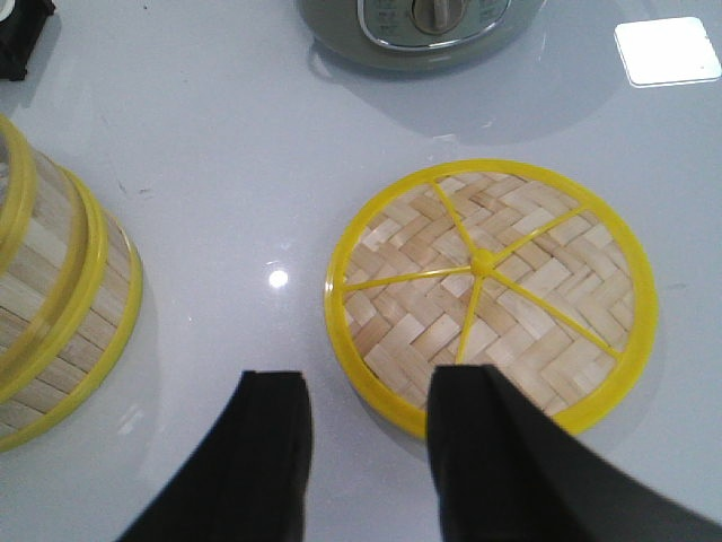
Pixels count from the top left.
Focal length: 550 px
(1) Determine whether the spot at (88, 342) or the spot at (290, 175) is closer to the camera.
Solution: spot at (88, 342)
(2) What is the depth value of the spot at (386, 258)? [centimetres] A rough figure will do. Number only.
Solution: 39
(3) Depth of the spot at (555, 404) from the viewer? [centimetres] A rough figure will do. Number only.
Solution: 33
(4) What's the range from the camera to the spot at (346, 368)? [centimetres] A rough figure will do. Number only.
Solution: 37
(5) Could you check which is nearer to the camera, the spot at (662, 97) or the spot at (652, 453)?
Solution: spot at (652, 453)
